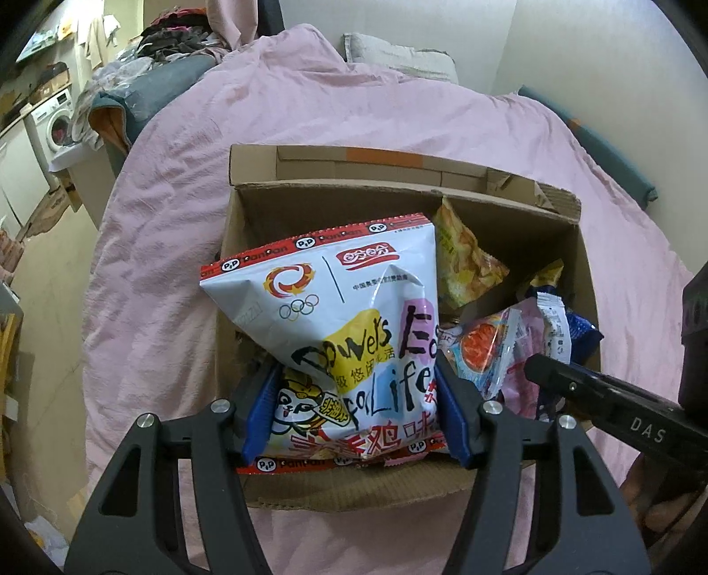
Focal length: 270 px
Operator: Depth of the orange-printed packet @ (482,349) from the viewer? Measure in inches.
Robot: 6.5
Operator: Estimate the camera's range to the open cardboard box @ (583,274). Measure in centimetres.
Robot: 17.7
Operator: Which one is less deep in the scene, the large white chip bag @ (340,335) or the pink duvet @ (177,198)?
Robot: large white chip bag
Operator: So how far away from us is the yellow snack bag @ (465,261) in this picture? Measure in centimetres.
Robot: 18.0
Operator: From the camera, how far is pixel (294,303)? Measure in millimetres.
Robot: 83
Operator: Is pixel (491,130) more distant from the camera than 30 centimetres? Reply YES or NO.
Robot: YES
